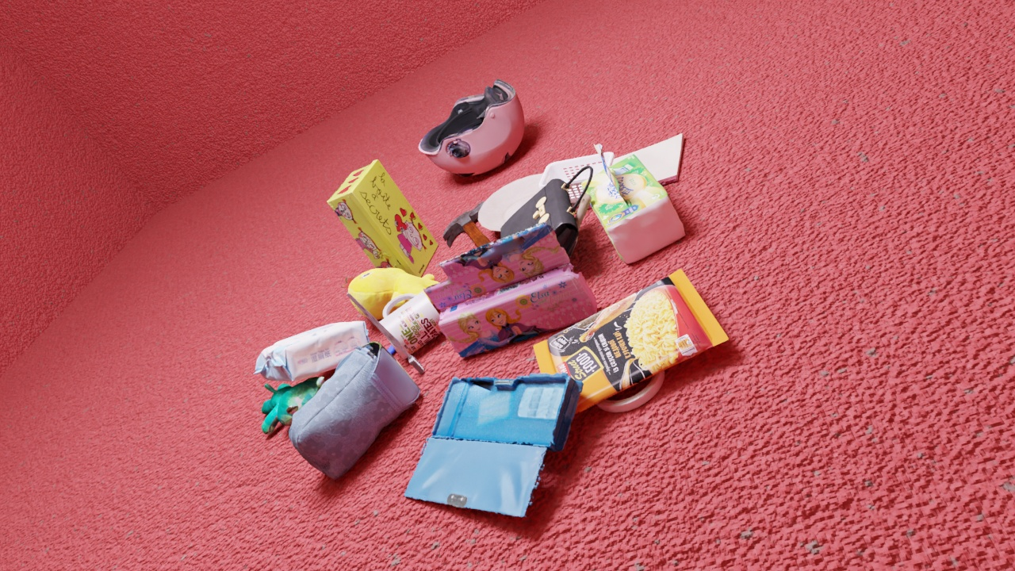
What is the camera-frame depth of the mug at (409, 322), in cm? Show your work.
Edge pixels: (393, 299), (426, 344)
Physical size parallel to the image plane ~ 9.2 cm
Size in pixels = sqrt((426 - 393)**2 + (344 - 299)**2) = 56 px
Focal length ~ 730 px
Depth = focal length * physical size / size in pixels = 730 * 9.2 / 56 = 119.9 cm
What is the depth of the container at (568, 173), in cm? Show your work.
Edge pixels: (541, 174), (612, 161)
Physical size parallel to the image plane ~ 12.8 cm
Size in pixels = sqrt((612 - 541)**2 + (174 - 161)**2) = 72 px
Depth = focal length * physical size / size in pixels = 730 * 12.8 / 72 = 129.8 cm
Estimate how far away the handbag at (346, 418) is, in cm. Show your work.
Edge pixels: (398, 362), (304, 458)
Physical size parallel to the image plane ~ 19.6 cm
Size in pixels = sqrt((398 - 304)**2 + (458 - 362)**2) = 134 px
Depth = focal length * physical size / size in pixels = 730 * 19.6 / 134 = 106.8 cm
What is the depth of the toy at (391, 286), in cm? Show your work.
Edge pixels: (370, 312), (431, 274)
Physical size parallel to the image plane ~ 12.9 cm
Size in pixels = sqrt((431 - 370)**2 + (312 - 274)**2) = 72 px
Depth = focal length * physical size / size in pixels = 730 * 12.9 / 72 = 130.8 cm
